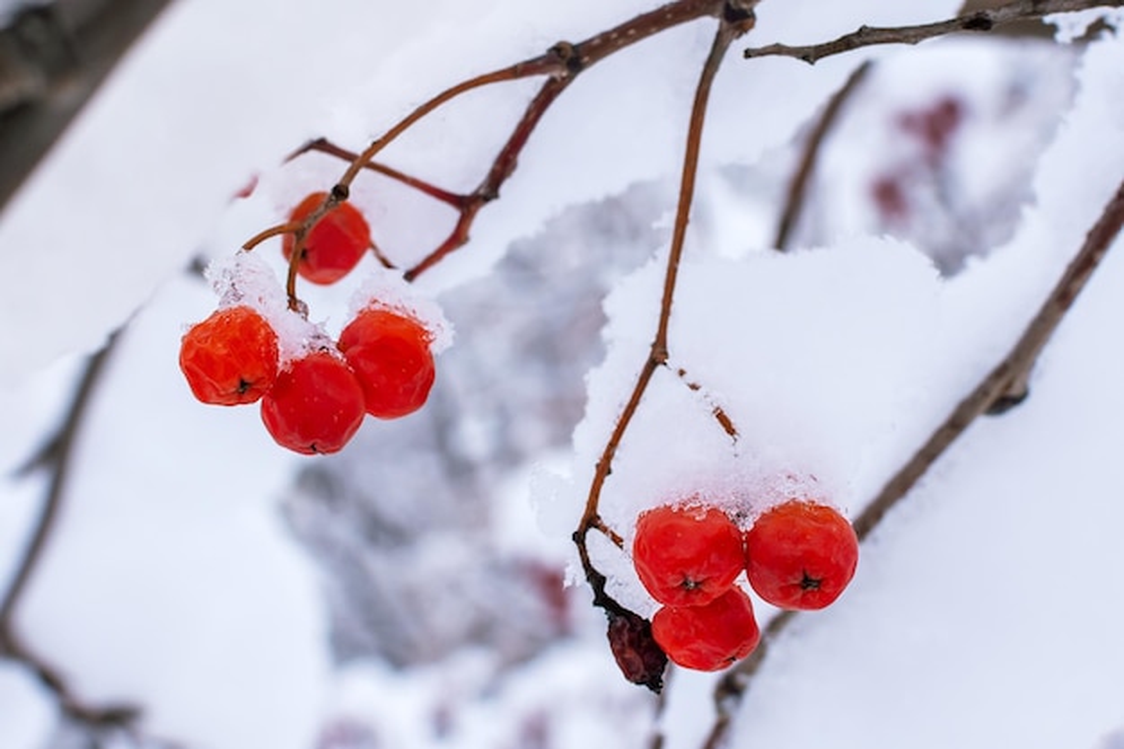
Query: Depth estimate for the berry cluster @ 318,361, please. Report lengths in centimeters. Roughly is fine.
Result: Somewhere near 13 cm.
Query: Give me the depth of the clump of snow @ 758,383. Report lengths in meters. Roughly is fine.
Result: Approximately 0.14 m.
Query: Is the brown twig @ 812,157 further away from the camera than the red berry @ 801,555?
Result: yes
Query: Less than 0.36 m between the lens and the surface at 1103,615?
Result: yes
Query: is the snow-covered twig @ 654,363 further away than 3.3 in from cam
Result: yes
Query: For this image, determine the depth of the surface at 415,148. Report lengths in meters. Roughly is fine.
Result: Roughly 0.16 m from the viewpoint.
